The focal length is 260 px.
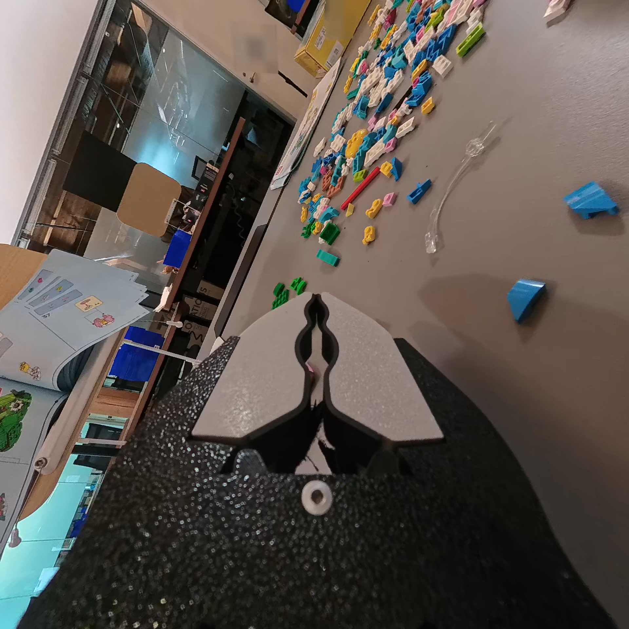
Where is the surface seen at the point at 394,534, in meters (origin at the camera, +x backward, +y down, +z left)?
(-0.045, 0.038, -0.014)

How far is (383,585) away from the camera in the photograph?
40 mm

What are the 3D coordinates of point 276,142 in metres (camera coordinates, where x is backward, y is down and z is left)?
(-3.797, -2.472, 0.544)

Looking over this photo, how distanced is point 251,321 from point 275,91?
4.372 meters

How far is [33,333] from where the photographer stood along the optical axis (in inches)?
13.15

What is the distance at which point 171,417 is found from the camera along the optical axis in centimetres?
6.8

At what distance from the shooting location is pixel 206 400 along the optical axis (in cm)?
7.2

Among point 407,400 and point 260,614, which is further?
point 407,400

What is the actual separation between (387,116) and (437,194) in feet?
0.460

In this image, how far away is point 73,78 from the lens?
273.7 centimetres

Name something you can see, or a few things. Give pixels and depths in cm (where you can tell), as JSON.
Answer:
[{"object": "open instruction booklet", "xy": [68, 306], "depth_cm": 37.2}, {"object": "yellow box", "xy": [326, 41]}]

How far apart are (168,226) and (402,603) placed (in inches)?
74.28

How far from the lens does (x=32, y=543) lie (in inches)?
128.32

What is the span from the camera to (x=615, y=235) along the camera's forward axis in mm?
82

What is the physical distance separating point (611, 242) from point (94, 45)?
460.5 cm

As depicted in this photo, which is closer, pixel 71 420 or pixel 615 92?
pixel 615 92

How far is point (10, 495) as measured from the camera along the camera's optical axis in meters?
0.308

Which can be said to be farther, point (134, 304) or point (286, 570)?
point (134, 304)
